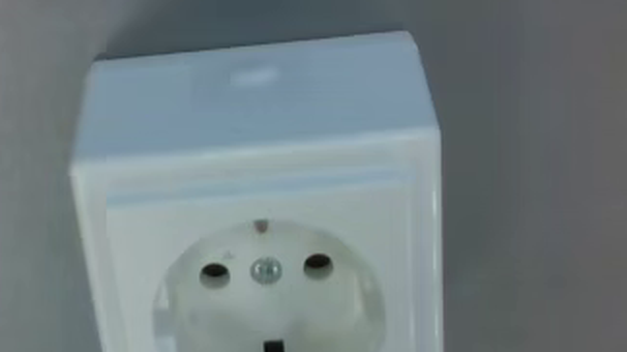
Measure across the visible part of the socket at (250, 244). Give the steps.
Real size ≈ 5.8 cm
Endpoints: (86, 258), (437, 229)
Size in the image = √((437 - 86)² + (258 - 229)²) = 352 px
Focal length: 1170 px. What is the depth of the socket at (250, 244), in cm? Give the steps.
Depth = focal length · real size / size in the image = 1170 · 5.8 / 352 = 19.3 cm
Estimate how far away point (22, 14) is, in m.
0.224
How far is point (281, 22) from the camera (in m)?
0.225
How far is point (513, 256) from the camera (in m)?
0.251
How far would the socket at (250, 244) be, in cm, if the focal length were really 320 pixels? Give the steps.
Depth = focal length · real size / size in the image = 320 · 5.8 / 352 = 5.3 cm
